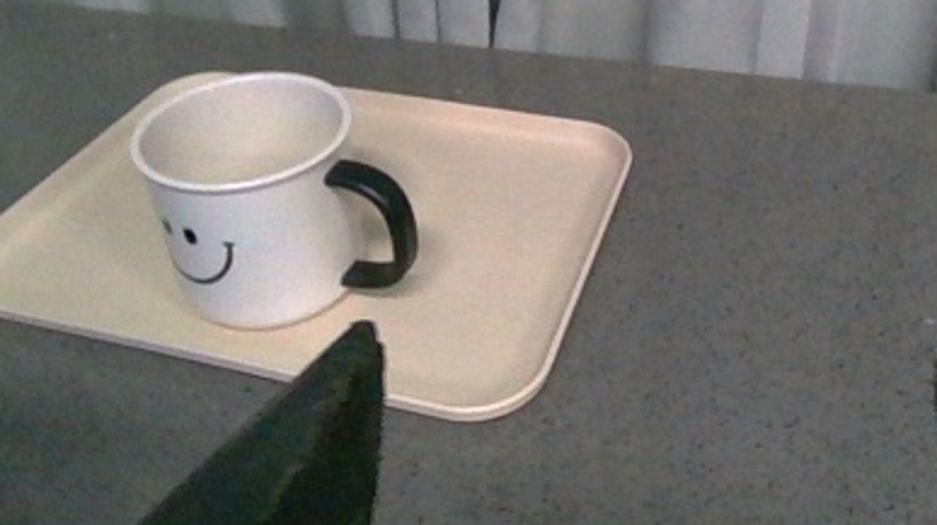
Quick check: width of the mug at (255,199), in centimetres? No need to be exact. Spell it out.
Nine centimetres.

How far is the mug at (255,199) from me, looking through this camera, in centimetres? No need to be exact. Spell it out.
Thirty-nine centimetres.

